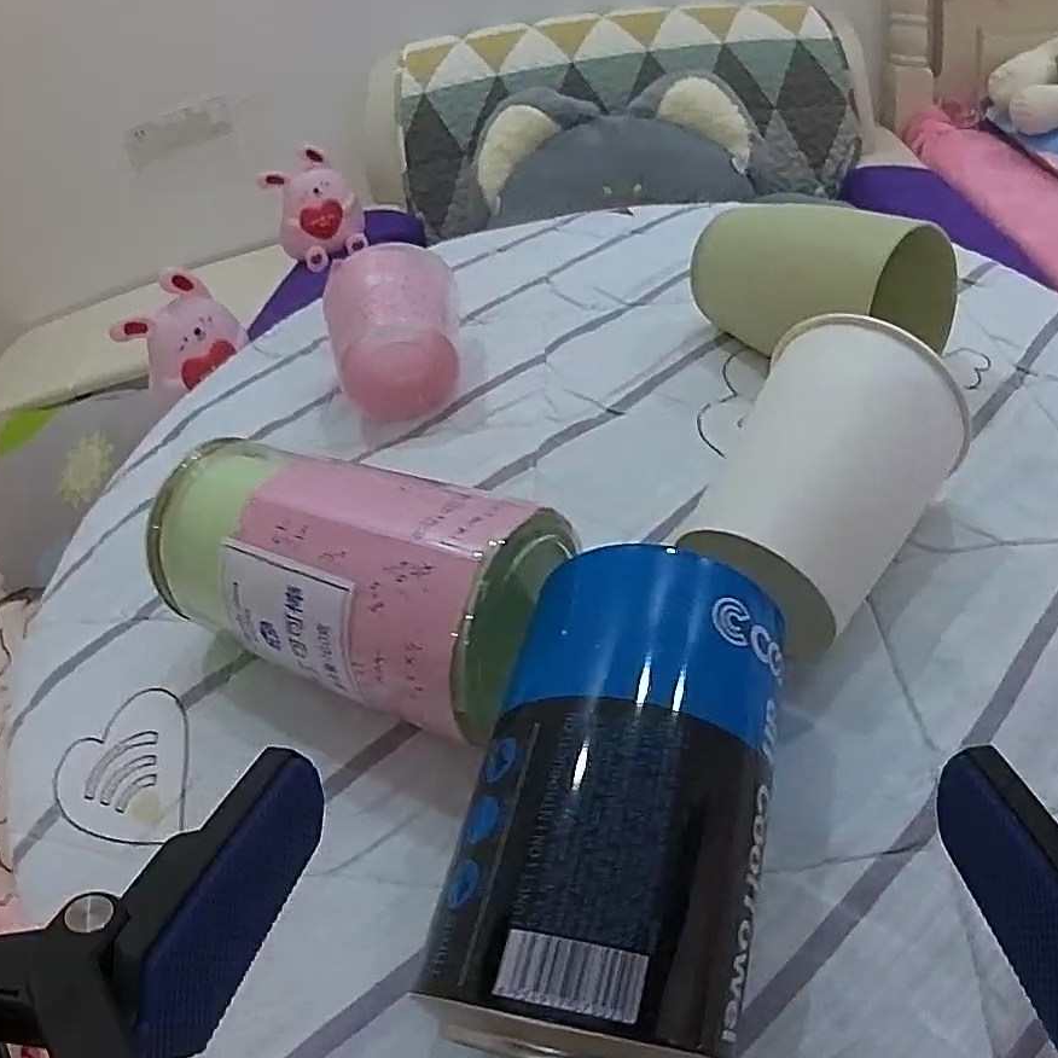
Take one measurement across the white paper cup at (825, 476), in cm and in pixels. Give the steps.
Real span ≈ 5.6 cm
Edges: (745, 421), (908, 533)
Apparent span = √((908 - 745)² + (533 - 421)²) = 198 px
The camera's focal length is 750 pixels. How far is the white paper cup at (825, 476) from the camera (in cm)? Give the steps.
Depth = focal length × real span / apparent span = 750 × 5.6 / 198 = 21.2 cm
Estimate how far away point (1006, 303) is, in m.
0.34
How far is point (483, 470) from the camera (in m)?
0.29
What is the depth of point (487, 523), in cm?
17.6
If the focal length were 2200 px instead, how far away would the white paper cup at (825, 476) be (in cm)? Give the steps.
Depth = focal length × real span / apparent span = 2200 × 5.6 / 198 = 62.2 cm
